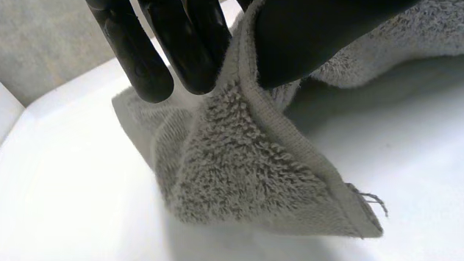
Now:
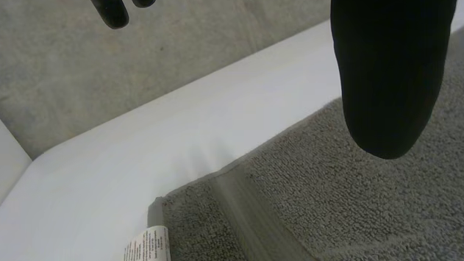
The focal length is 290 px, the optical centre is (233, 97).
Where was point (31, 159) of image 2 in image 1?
[24, 107]
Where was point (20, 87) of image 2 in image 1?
[2, 32]
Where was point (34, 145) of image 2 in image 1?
[25, 93]
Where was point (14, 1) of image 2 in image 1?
out of view
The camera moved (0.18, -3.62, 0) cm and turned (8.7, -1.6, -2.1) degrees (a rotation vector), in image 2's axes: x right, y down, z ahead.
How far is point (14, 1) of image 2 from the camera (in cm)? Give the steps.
Same point in image 1: out of view, so can't triangulate
Depth by eye: about 54.8 cm
